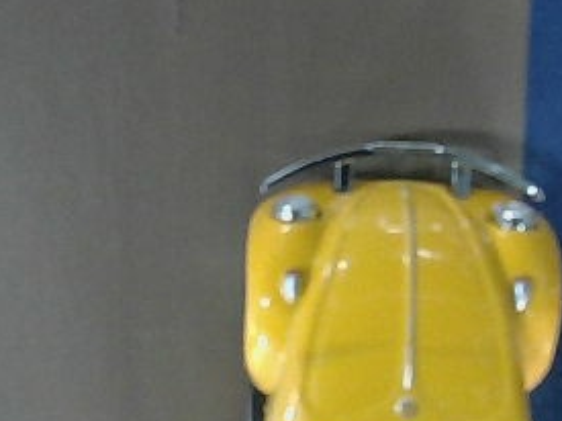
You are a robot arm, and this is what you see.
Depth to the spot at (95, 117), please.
15.5 centimetres

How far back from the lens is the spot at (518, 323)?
13.6 centimetres

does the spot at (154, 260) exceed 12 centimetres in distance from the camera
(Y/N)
Y

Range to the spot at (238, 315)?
15.8 centimetres

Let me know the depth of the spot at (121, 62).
15.4 centimetres

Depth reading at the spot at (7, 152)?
15.6 centimetres

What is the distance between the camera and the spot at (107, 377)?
15.9 centimetres

